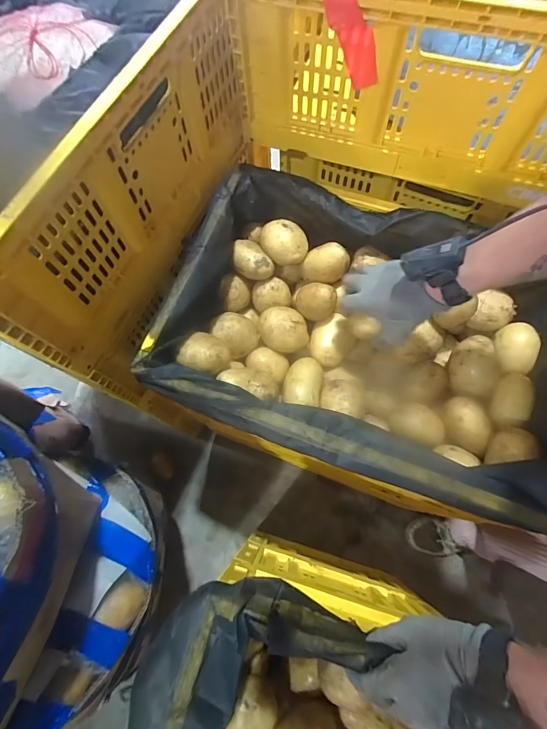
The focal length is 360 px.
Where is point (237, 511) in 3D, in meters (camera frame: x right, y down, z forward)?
(-0.106, 0.430, 1.052)

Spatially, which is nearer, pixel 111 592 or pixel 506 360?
pixel 111 592

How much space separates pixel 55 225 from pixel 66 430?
825 mm

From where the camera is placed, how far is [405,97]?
1.582 ft

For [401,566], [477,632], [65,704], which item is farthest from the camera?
[401,566]

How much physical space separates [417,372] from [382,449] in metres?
0.21

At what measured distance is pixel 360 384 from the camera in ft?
2.04

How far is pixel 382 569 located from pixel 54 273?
1.01m

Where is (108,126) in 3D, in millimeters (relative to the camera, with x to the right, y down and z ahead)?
(-174, -250, 378)

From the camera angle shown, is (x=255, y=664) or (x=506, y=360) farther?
(x=506, y=360)

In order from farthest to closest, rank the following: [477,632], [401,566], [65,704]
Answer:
[401,566]
[65,704]
[477,632]

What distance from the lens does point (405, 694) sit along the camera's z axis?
0.35 metres

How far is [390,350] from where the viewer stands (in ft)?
2.04

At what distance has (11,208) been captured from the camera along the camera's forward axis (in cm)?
32.4

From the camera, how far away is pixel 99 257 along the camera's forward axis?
0.46 meters

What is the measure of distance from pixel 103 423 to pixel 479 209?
3.706 feet

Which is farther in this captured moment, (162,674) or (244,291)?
(244,291)

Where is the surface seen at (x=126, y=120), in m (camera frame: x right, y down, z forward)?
(-0.161, -0.268, 0.395)

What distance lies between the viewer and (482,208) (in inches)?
24.04

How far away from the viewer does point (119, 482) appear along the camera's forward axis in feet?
2.12

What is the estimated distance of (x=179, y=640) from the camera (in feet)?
1.33

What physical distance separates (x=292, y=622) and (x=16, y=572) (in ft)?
0.96

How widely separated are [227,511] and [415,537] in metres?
0.52
